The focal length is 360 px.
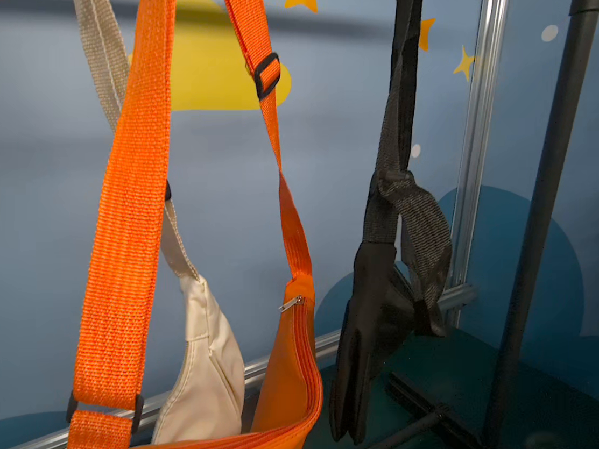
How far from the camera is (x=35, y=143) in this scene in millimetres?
413

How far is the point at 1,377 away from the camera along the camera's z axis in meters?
0.432

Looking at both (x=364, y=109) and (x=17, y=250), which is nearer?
(x=17, y=250)

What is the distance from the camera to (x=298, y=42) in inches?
22.80

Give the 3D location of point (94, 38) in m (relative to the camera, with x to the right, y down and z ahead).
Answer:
(-0.097, -0.081, 0.171)

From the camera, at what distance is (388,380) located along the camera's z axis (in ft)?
2.264

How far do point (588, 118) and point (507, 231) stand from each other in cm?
23.1

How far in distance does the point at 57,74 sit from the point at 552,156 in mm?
564

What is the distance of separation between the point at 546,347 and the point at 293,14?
76.6cm

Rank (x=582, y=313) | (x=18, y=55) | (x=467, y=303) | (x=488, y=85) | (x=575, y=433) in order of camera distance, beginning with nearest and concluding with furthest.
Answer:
(x=18, y=55) < (x=575, y=433) < (x=582, y=313) < (x=488, y=85) < (x=467, y=303)

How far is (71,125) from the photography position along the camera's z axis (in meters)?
0.430

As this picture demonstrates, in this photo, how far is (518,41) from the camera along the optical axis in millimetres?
769

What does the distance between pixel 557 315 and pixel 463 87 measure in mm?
471

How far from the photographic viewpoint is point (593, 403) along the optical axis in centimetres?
66.3

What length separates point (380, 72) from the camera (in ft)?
2.232

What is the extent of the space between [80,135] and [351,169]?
0.444 metres

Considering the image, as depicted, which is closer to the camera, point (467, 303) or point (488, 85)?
point (488, 85)

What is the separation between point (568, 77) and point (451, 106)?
0.405 m

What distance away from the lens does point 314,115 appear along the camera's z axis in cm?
62.2

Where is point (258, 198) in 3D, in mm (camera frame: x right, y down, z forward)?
(-70, -36, 594)

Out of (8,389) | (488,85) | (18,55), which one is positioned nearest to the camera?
(18,55)

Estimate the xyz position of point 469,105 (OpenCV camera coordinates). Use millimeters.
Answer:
(357, -232, 831)

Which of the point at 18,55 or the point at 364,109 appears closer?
the point at 18,55
